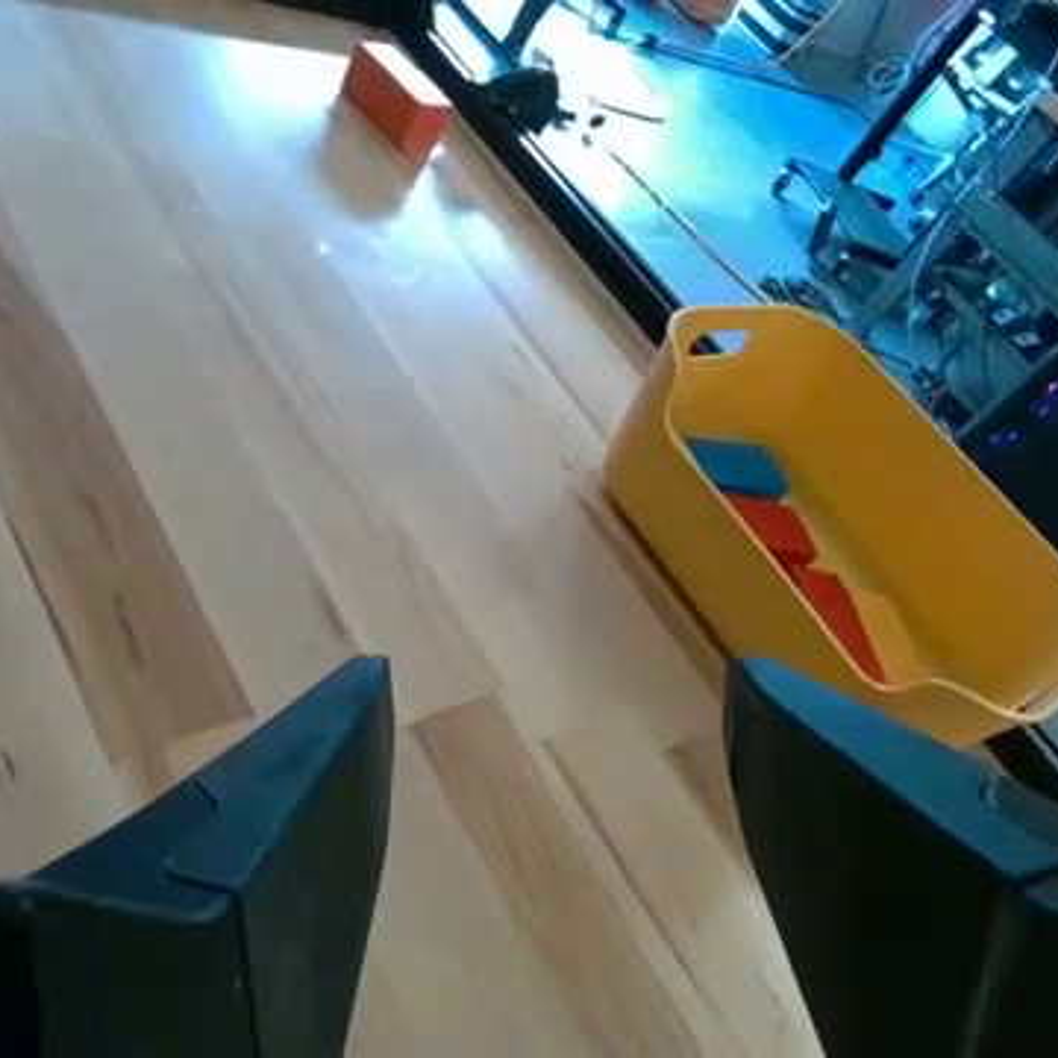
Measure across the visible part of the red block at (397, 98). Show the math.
Real span ≈ 7.0 cm
Opposite edges: (352, 52), (437, 138)
Span in pixels = √((437 - 352)² + (138 - 52)²) = 121 px
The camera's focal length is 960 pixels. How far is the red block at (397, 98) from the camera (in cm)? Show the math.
Depth = focal length × real span / span in pixels = 960 × 7.0 / 121 = 55.5 cm
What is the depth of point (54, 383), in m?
0.319
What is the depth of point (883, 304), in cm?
312.9
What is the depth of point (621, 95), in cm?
345.0
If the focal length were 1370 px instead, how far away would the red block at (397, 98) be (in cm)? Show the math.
Depth = focal length × real span / span in pixels = 1370 × 7.0 / 121 = 79.3 cm
